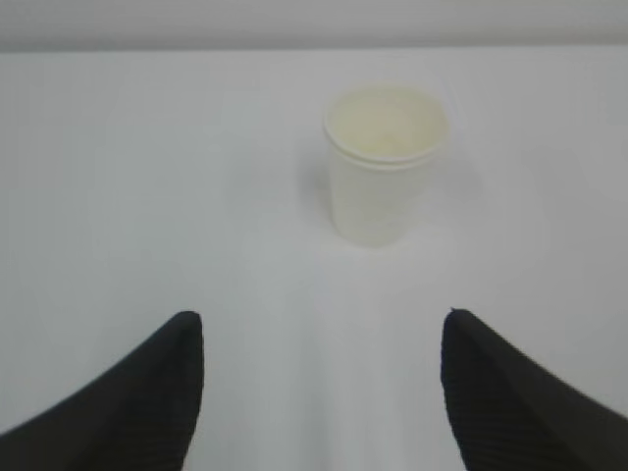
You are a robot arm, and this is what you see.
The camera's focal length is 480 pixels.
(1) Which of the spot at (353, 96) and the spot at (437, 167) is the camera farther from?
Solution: the spot at (437, 167)
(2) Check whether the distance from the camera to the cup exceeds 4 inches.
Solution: yes
